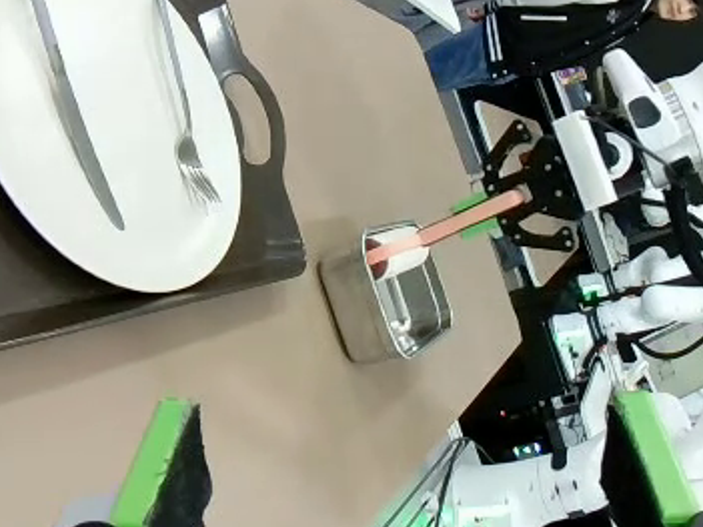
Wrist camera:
If I'm looking through this camera, how far away is the plate at pixel (101,111)?

Around 44.7 centimeters

What's the camera depth reading for the spot at (637,157)?

Around 57.2 centimeters

distance from camera to the spot at (575,389)?

Around 210.1 centimeters

What's the z-distance of the spot at (419,377) from the camera?

Around 80.0 centimeters

Tell me how much more distant the spot at (697,303) is than the spot at (11,401).

Around 160.4 centimeters

How far away from the viewer does the spot at (435,515) sit?

Around 105.4 centimeters

How far off is the spot at (9,361) from whoever took this picture?

Around 35.0 centimeters

How far is the spot at (637,157) from the plate at pixel (101,111)?

Around 42.2 centimeters

